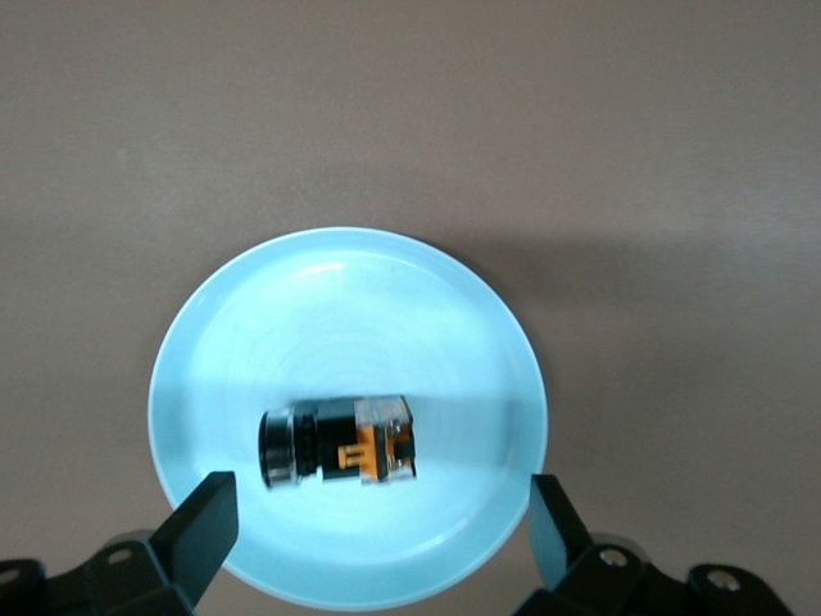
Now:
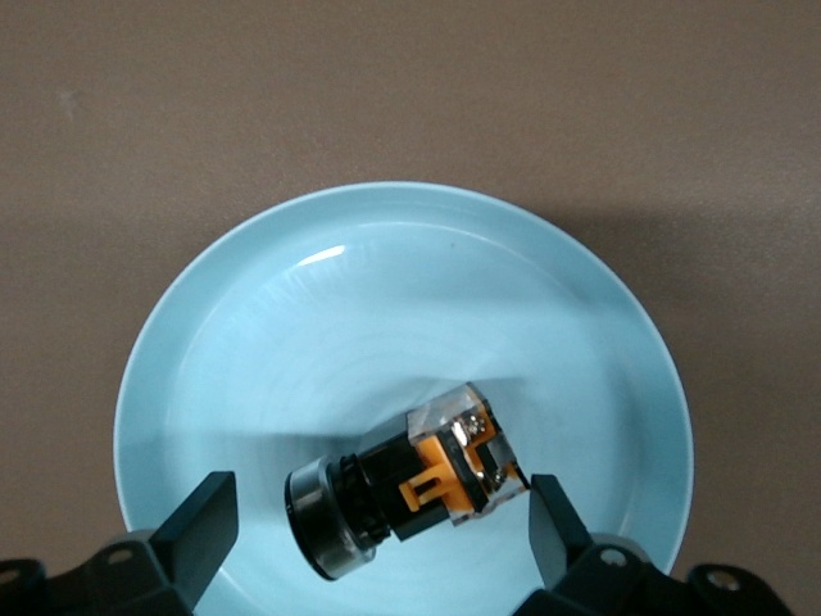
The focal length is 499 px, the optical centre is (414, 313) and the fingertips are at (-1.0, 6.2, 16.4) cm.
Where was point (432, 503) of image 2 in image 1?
[354, 466]
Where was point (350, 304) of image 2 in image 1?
[320, 308]
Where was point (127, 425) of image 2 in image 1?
[159, 379]
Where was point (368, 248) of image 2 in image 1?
[334, 269]
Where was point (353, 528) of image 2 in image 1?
[298, 461]
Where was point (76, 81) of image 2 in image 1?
[130, 142]
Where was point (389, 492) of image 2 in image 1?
[329, 448]
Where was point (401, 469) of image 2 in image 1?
[343, 437]
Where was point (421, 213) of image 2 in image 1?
[372, 247]
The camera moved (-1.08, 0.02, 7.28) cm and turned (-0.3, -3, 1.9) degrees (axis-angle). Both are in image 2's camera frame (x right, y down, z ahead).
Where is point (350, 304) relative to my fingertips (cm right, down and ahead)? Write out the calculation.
Match in image 1: (320, 308)
Lens distortion: small
Corrected for the turn = (320, 308) rotated by (0.3, 3, -1.9) degrees = (347, 308)
Parallax in y = 308 − 304 = 4 px, too small to triangulate
Depth by eye ≈ 16.4 cm
Right of the camera = (x − centre x) × depth ÷ focal length = (350 − 414) × 16.4 ÷ 499 = -2.1 cm
Down from the camera = (y − centre y) × depth ÷ focal length = (304 − 313) × 16.4 ÷ 499 = -0.3 cm
Offset = (right, down, depth) − fingertips = (-2.1, -0.3, 16.4) − (-1.0, 6.2, 16.4) = (-1.1, -6.5, 0.0) cm
Between the fingers? no
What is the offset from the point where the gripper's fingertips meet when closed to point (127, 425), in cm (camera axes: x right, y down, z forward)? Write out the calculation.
Match in image 1: (159, 379)
Lens distortion: small
Corrected for the turn = (159, 379) rotated by (0.3, 3, -1.9) degrees = (193, 383)
Parallax in x = 193 − 127 = 66 px
Pixels from centre = 193 − 414 = -221 px
Depth = (focal length × move right − pixels from centre × move ahead) ÷ parallax = (499 × (-1.08) − (-221) × 7.28) ÷ 66 = (-538.92 − (-1608.88)) ÷ 66 = 1069.96 ÷ 66 = 16.2 cm
Right of the camera = (x − centre x) × depth ÷ focal length = (127 − 414) × 16.2 ÷ 499 = -9.3 cm
Down from the camera = (y − centre y) × depth ÷ focal length = (425 − 313) × 16.2 ÷ 499 = 3.6 cm
Offset = (right, down, depth) − fingertips = (-9.3, 3.6, 16.2) − (-1.0, 6.2, 16.4) = (-8.3, -2.6, -0.2) cm
Between the fingers? no
